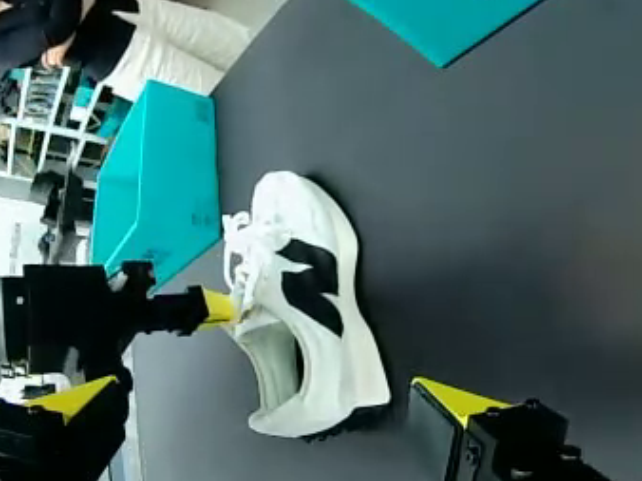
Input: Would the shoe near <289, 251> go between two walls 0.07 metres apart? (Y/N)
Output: N.
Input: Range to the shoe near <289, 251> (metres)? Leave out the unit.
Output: 0.378
